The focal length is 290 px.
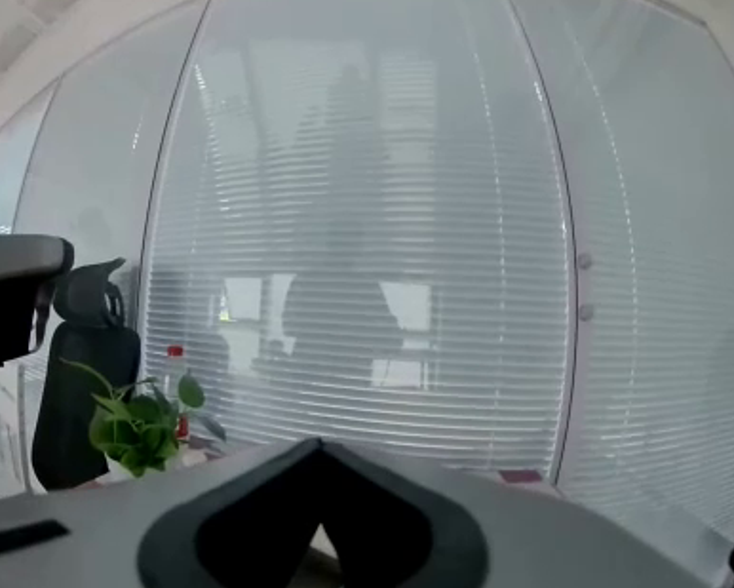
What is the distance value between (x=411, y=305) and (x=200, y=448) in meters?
0.561

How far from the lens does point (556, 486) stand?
50.6 cm

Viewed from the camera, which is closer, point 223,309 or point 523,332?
point 523,332

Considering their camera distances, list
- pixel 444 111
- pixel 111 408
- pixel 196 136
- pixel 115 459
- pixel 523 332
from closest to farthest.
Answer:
pixel 115 459 → pixel 111 408 → pixel 523 332 → pixel 444 111 → pixel 196 136

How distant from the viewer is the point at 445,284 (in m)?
0.607

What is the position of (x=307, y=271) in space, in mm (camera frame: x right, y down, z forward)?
(-135, -52, 636)

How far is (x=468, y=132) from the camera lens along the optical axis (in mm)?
626

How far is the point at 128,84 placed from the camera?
76.2cm

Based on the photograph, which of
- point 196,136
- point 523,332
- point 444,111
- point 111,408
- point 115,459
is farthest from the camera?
point 196,136

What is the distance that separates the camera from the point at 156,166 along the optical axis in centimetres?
70.1

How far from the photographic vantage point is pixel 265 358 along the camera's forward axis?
62.5cm

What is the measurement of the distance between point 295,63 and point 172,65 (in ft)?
1.709

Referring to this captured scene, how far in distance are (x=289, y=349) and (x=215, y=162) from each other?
0.547 metres

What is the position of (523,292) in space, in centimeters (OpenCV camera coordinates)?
(33.6, -0.6, 58.7)

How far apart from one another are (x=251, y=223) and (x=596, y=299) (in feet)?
2.643

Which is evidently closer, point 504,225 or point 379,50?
point 504,225

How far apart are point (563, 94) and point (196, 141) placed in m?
1.004

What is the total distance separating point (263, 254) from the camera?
2.127 ft

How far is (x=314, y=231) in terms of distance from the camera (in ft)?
2.107

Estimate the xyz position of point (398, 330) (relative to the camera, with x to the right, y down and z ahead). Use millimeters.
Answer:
(67, 76, 607)

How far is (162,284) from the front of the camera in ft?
2.200

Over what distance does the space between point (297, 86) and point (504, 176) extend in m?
0.582
